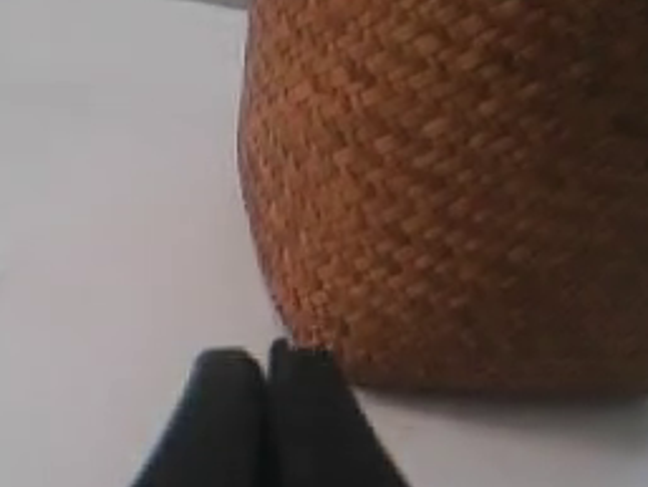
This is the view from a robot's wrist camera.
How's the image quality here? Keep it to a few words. Dim and a bit blurry
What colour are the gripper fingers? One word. Black
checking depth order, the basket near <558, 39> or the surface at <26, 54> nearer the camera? The basket near <558, 39>.
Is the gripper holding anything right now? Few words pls No, nothing held
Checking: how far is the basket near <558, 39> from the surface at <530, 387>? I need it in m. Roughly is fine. Around 0.16m.
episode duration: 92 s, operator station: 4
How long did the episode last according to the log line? The episode lasted 92 s.
